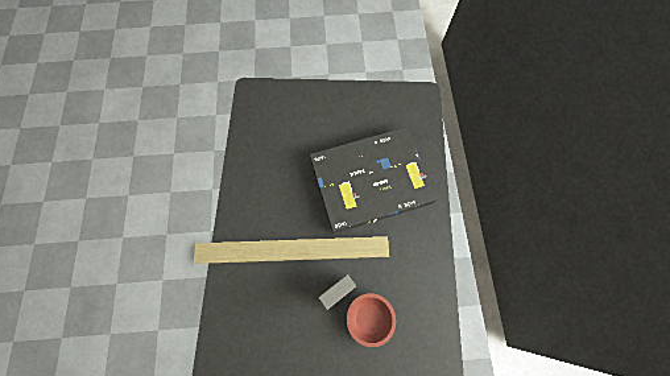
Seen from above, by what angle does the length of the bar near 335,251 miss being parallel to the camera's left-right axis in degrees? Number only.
2
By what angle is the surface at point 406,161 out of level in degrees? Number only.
0
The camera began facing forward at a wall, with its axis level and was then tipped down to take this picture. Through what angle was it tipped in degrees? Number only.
74
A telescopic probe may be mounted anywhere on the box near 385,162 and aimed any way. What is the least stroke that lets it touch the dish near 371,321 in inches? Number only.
3
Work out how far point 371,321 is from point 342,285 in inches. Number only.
3
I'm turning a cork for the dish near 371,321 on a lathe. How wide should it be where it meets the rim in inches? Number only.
2
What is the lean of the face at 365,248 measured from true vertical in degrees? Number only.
90
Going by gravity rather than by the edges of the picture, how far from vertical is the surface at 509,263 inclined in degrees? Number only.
0
